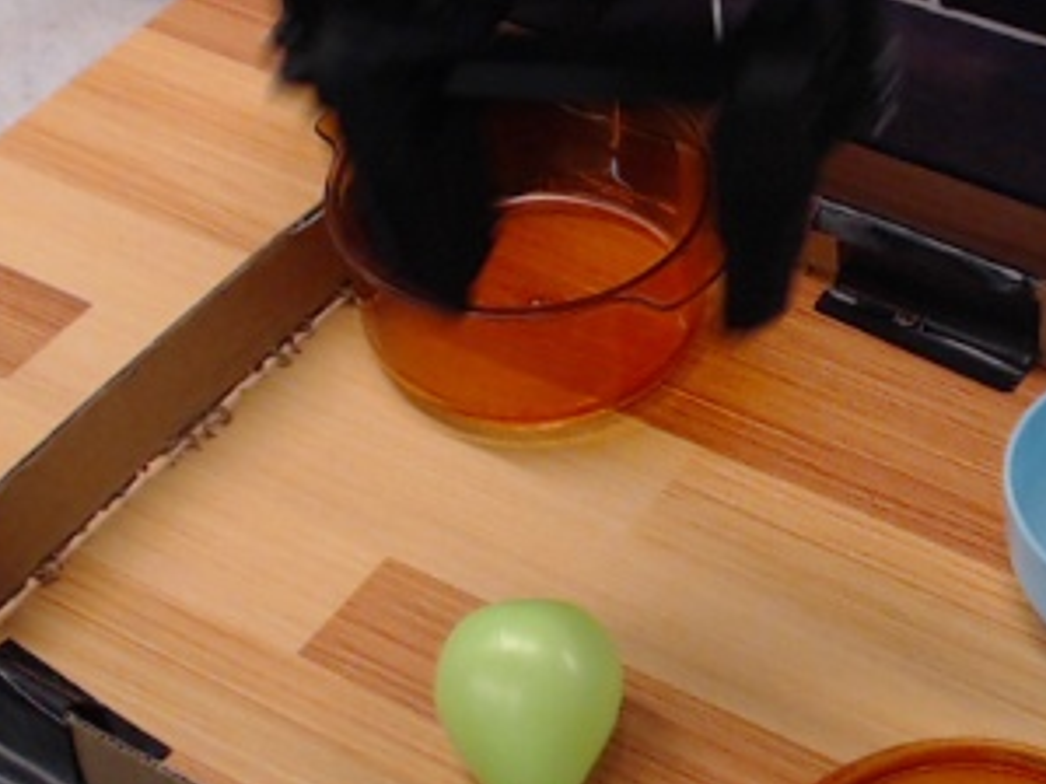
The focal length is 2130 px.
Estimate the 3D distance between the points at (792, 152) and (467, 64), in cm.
5.4
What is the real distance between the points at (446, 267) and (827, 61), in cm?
7.8
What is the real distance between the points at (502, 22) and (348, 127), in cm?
2.9
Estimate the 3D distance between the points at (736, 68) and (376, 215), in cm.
6.7
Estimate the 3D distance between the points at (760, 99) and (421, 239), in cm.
6.7
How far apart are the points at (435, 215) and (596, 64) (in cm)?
4.2
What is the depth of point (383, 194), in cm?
34.4
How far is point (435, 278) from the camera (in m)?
0.357
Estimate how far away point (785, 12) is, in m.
0.324
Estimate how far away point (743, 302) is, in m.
0.350
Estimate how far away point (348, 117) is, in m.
0.334
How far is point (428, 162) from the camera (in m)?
0.348
